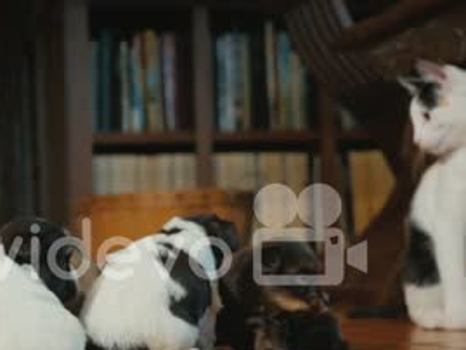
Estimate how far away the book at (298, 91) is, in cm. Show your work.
Edge pixels: (296, 53), (299, 130)
Physical span ≈ 26.1 cm
Span in pixels = √((299 − 296)² + (130 − 53)²) = 77 px
Focal length ≈ 960 px
Depth = focal length × physical span ÷ span in pixels = 960 × 26.1 ÷ 77 = 325.4 cm
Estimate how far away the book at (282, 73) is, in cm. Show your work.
Edge pixels: (283, 31), (285, 129)
Physical span ≈ 33.0 cm
Span in pixels = √((285 − 283)² + (129 − 31)²) = 98 px
Depth = focal length × physical span ÷ span in pixels = 960 × 33.0 ÷ 98 = 323.3 cm
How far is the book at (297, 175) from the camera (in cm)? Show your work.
Edge pixels: (297, 152), (296, 193)
Physical span ≈ 13.9 cm
Span in pixels = √((297 − 296)² + (193 − 152)²) = 41 px
Depth = focal length × physical span ÷ span in pixels = 960 × 13.9 ÷ 41 = 325.5 cm
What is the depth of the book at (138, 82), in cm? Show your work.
Edge pixels: (135, 33), (138, 132)
Physical span ≈ 31.9 cm
Span in pixels = √((138 − 135)² + (132 − 33)²) = 99 px
Depth = focal length × physical span ÷ span in pixels = 960 × 31.9 ÷ 99 = 309.3 cm
